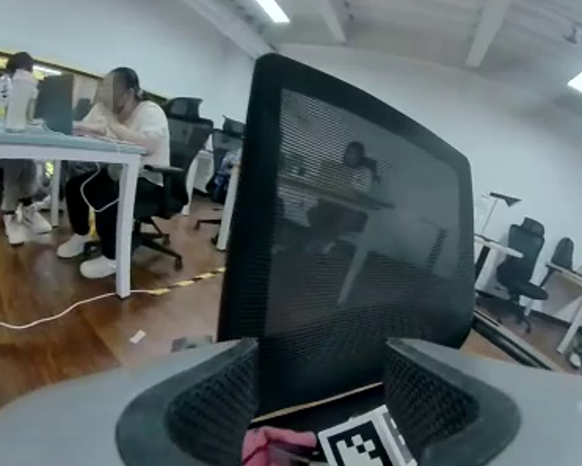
### How far is pixel [385, 234] from where the picture was taken? Answer in meters. A rough figure will do.
0.31m

### Find the real distance, not the image one, between pixel [317, 218] and pixel [267, 322]. Answer in meters. A rough figure will do.
0.12m

### Guess how far pixel [317, 218] is from the lens. Answer in meters. A rough figure will do.
0.26m

### Distance of pixel [327, 87] from the lens? Answer in meters. A rough figure will do.
0.28m

### So how far is pixel [352, 35] from pixel [327, 87]? Answer in meters. A rough figure will do.
3.18m

### Give the 3D distance separating pixel [339, 8] and pixel [385, 234]. Answer in meters. A rough figure will do.
3.05m

### Checking: how far is pixel [267, 322] from my camera right now? Answer in meters. A rough figure will do.
0.22m

